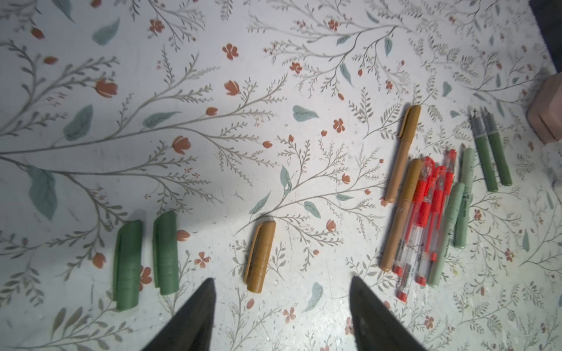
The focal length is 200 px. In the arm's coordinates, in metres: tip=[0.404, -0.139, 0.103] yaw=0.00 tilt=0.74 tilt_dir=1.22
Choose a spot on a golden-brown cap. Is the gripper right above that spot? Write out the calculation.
Golden-brown cap: at (261, 256)
Going straight down, the gripper lands at: (252, 258)
Gap right in the image ≈ 0.007 m
Gap up in the image ≈ 0.001 m
Image right, in the arm's axes = (cos(yaw), sin(yaw)) = (cos(0.00), sin(0.00)) = (1.000, 0.000)
Image up, in the arm's axes = (-sin(yaw), cos(yaw)) = (0.000, 1.000)
Move = gap right · image right + gap up · image up = 0.007 · (1.000, 0.000) + 0.001 · (0.000, 1.000) = (0.007, 0.001) m
New position = tip + move = (0.404, -0.139) + (0.007, 0.001) = (0.411, -0.138) m
Length of the move = √(0.007² + 0.001²) = 0.007 m
Lined up (within 0.02 m)? 0.007 < 0.02, so yes
